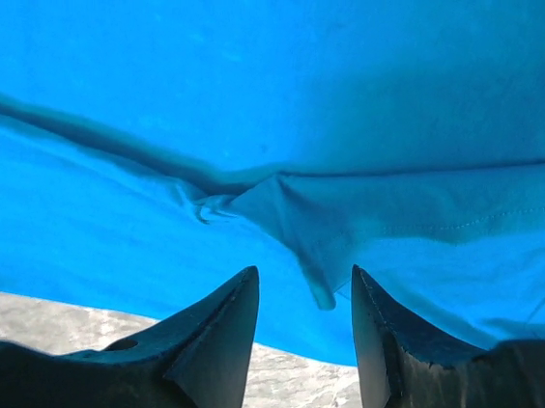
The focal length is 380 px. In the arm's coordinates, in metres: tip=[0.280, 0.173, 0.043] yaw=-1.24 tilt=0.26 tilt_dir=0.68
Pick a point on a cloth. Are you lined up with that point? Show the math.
Cloth: at (428, 144)
Going straight down, the gripper lands at: (309, 247)
Gap right in the image ≈ 0.046 m
Gap up in the image ≈ 0.044 m
Image right, in the arm's axes = (cos(yaw), sin(yaw)) = (cos(-1.24), sin(-1.24)) = (0.325, -0.946)
Image up, in the arm's axes = (-sin(yaw), cos(yaw)) = (0.946, 0.325)
Move = gap right * image right + gap up * image up = 0.046 * (0.325, -0.946) + 0.044 * (0.946, 0.325) = (0.057, -0.029) m
Goal = tip + move = (0.280, 0.173) + (0.057, -0.029) = (0.337, 0.144) m
Distance to move = sqrt(0.057^2 + (-0.029)^2) = 0.064 m
Lined up (within 0.02 m)? 0.064 >= 0.02, so no
